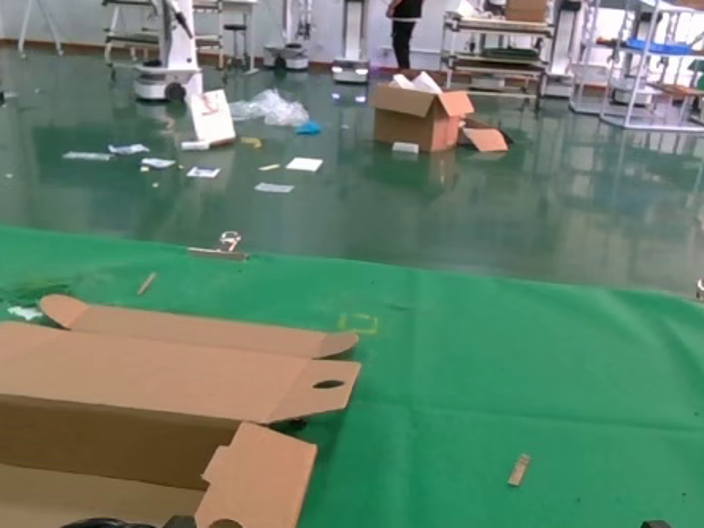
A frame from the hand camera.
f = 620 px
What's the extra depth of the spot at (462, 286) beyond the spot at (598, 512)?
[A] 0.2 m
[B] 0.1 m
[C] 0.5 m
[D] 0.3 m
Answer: D
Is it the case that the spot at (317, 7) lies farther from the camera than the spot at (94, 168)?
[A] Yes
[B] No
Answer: A
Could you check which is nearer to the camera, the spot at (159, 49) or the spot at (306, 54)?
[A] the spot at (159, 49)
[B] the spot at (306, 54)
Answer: A
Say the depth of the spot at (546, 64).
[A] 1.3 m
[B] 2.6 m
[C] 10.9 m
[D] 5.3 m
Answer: D
